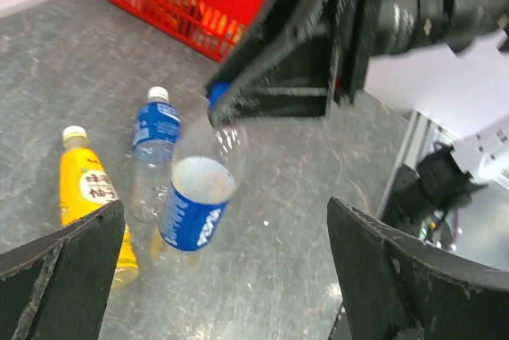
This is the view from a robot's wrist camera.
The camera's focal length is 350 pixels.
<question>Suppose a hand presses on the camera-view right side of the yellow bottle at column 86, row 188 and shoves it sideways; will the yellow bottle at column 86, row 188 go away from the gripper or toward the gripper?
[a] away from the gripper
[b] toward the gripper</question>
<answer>a</answer>
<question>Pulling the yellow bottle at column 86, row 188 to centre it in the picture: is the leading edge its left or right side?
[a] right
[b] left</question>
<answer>a</answer>
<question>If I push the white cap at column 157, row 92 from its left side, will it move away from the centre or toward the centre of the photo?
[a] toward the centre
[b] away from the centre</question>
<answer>a</answer>
